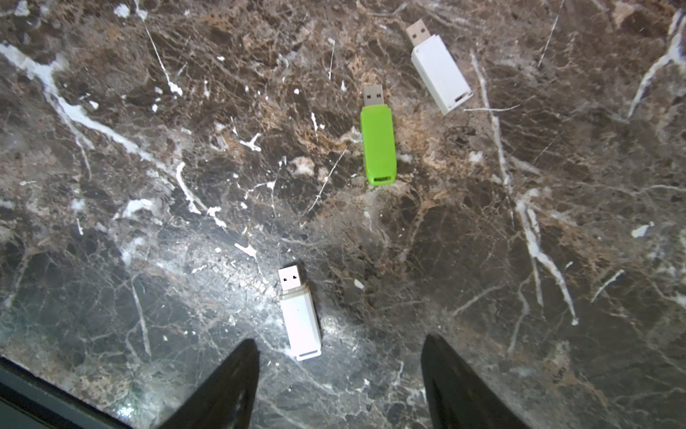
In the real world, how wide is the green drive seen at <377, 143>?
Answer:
19mm
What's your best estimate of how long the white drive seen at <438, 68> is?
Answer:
54mm
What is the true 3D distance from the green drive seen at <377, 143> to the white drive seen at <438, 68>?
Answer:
56mm
